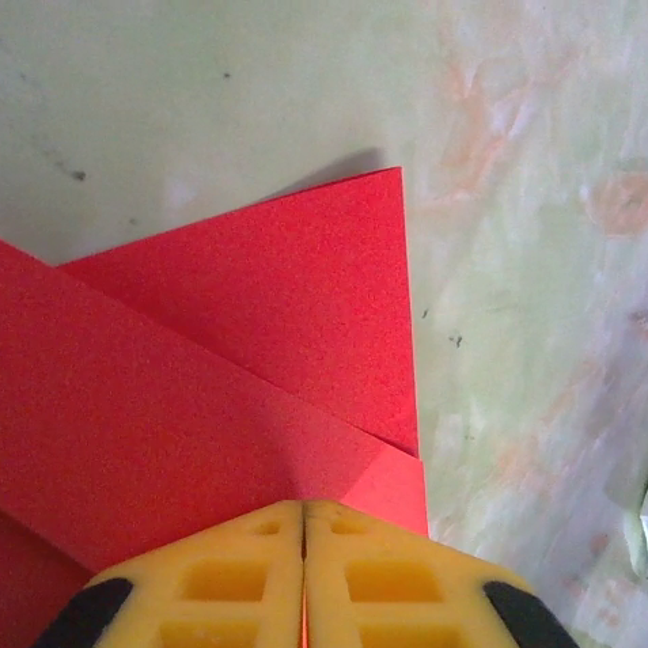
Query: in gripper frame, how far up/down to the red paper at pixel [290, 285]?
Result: For the arm to point straight at the red paper at pixel [290, 285], its up/down shift in gripper coordinates is 0.037 metres up.
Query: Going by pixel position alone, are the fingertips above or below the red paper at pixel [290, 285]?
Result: In the shot, the fingertips are below the red paper at pixel [290, 285].
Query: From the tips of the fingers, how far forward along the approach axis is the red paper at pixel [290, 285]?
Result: The red paper at pixel [290, 285] is 0.007 metres ahead.
